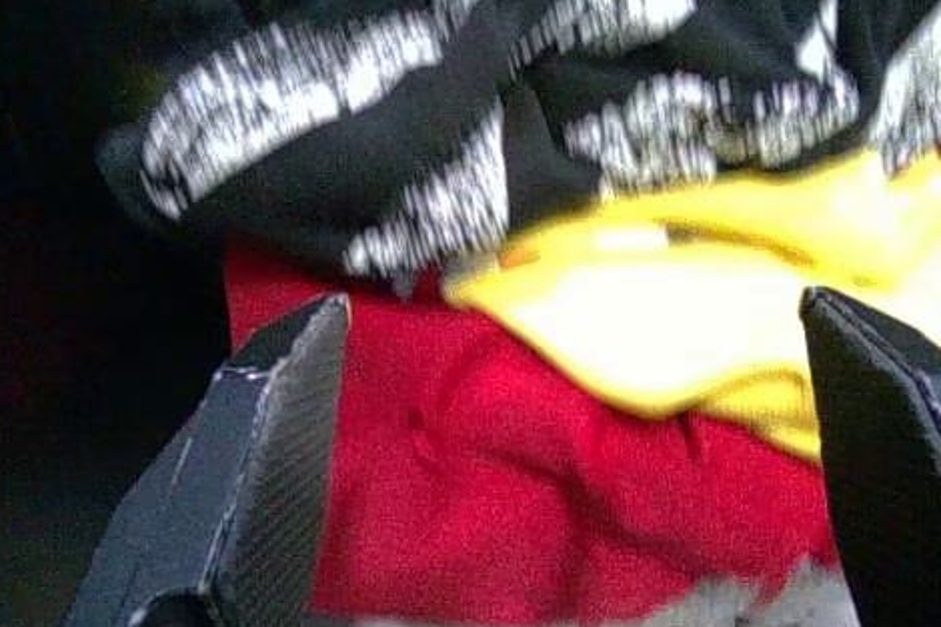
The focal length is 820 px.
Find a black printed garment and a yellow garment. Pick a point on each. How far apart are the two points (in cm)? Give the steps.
Black printed garment: pixel (477, 39), depth ≈ 18.8 cm
Yellow garment: pixel (659, 299), depth ≈ 22.3 cm
Offset across the image ≈ 7.6 cm
Depth offset = 22.3 - 18.8 = 3.5 cm
Total distance = √(offset across the image² + depth offset²) = √(7.6² + 3.5²) = 8.4 cm
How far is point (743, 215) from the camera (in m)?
0.23
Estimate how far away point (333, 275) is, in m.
0.23
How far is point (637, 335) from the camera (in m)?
0.22
